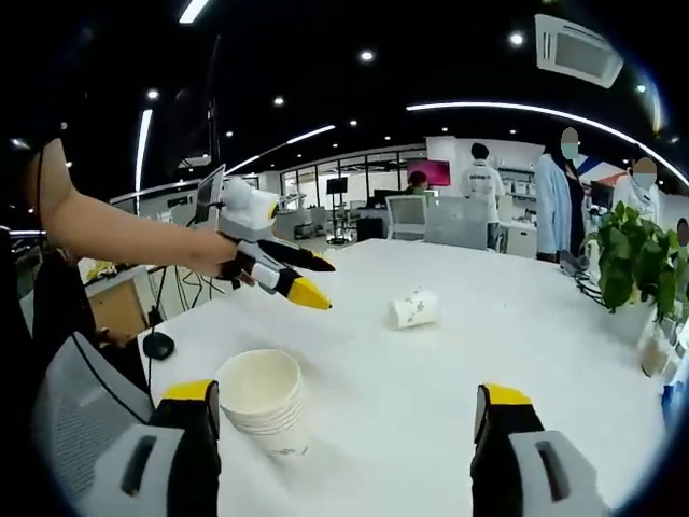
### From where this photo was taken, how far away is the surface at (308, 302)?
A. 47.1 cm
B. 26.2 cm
B

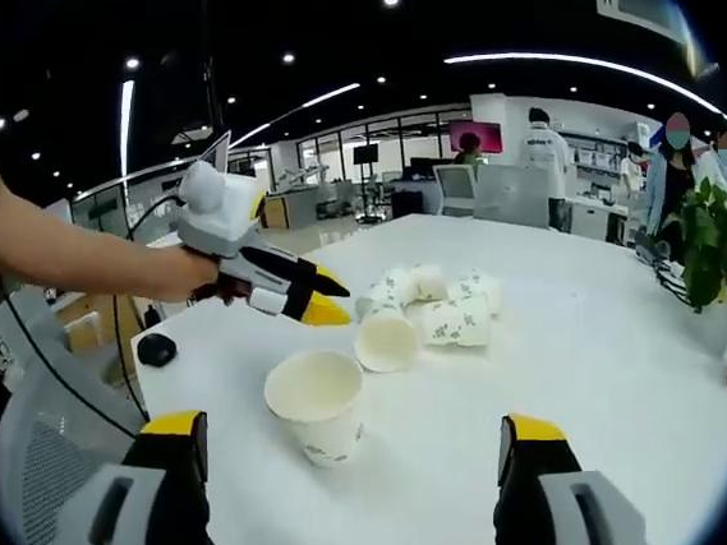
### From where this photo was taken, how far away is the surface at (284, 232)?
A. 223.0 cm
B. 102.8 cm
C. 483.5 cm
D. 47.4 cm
C

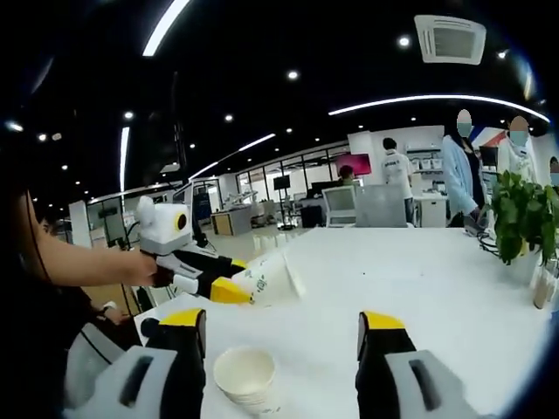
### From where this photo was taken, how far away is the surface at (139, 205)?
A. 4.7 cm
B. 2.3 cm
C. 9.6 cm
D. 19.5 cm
D

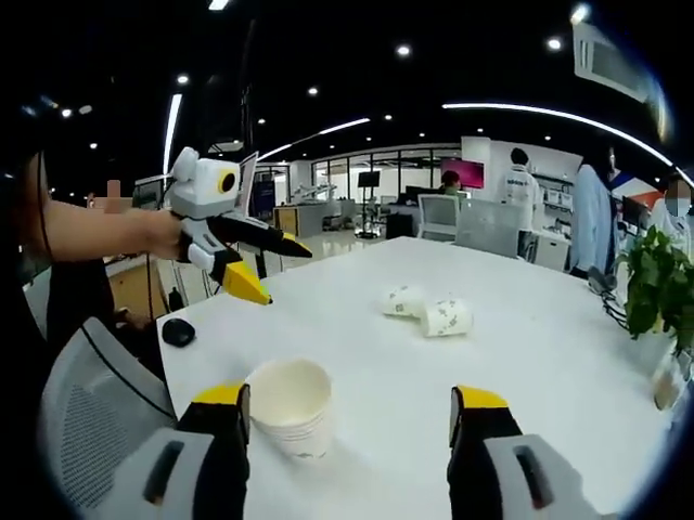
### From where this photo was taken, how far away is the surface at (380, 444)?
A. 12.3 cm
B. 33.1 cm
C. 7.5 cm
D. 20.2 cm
D

